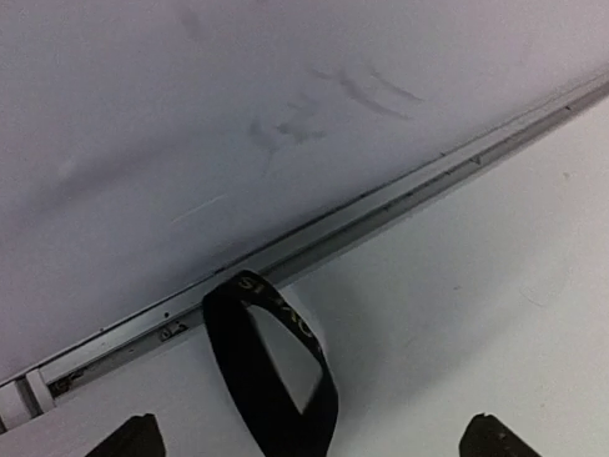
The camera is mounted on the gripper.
Taking depth into account, point 582,380 and point 71,436 are 11.6 inches apart.
Looking through the camera, point 538,284 is about 9.0 inches away.
Straight-line distance, point 538,284 to point 504,403: 2.9 inches.
Ranking point 572,212 and point 342,290 by depth, the farther comes out as point 572,212.
Point 71,436 appears at a camera distance of 6.9 inches.
Point 582,380 is at a depth of 8.5 inches.
A string stretched from point 401,356 to point 572,212 would measure 6.1 inches.
Point 401,356 sits 8.2 inches from the camera.
